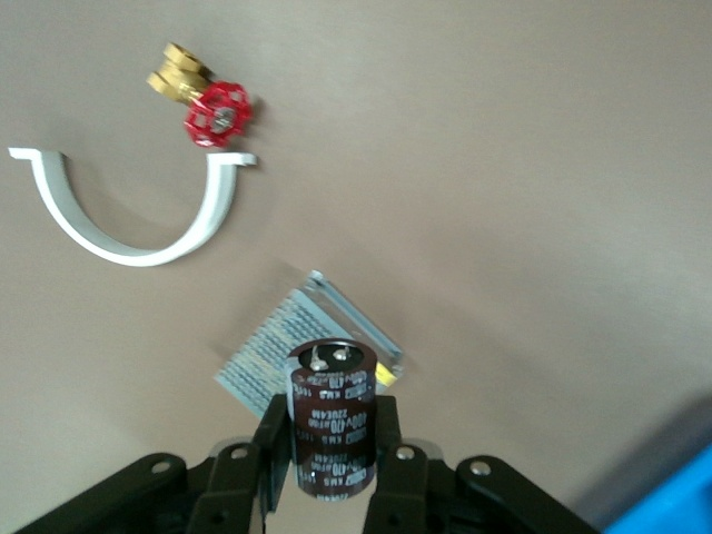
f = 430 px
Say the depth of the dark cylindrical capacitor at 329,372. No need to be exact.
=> 14 cm or so.
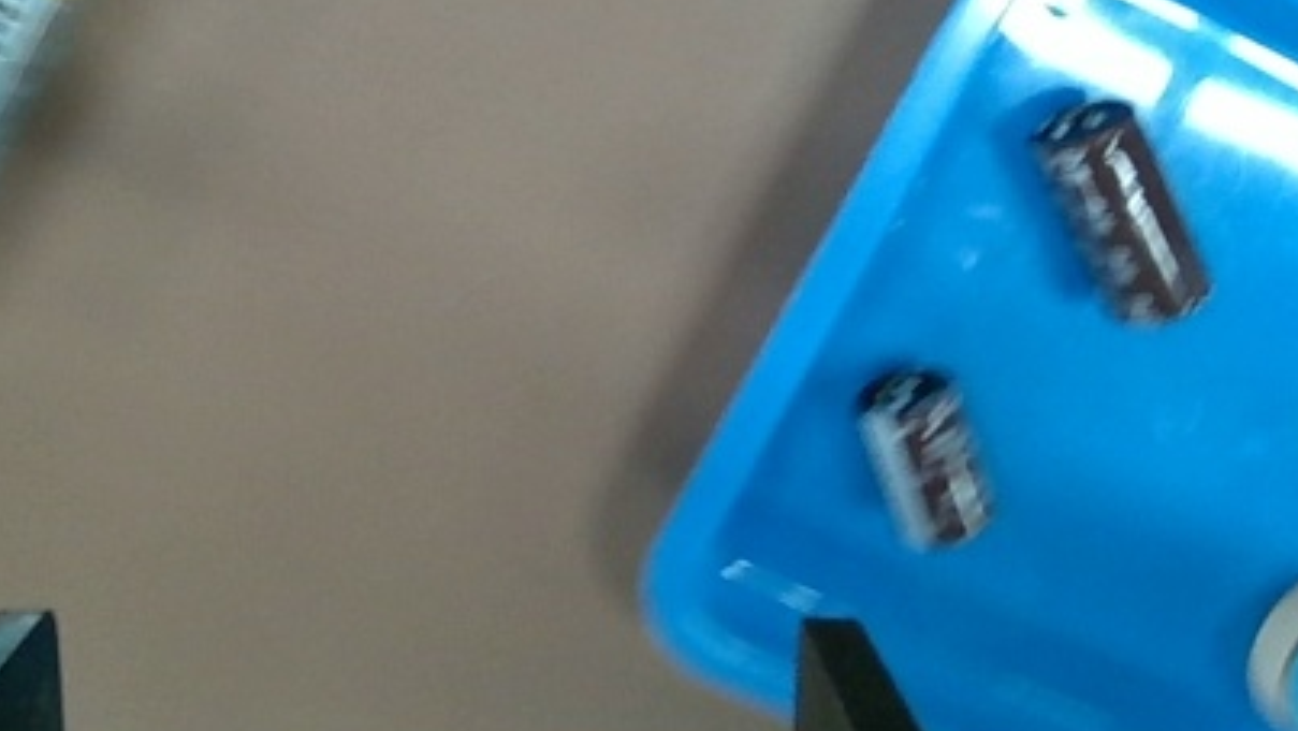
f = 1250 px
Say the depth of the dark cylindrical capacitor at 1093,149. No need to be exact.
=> 34 cm or so.
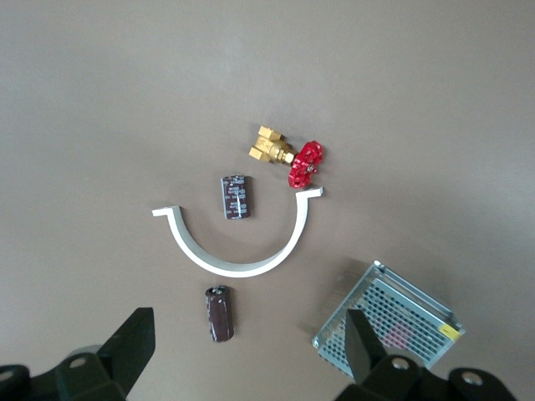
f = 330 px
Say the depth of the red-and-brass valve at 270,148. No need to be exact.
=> 34 cm or so.
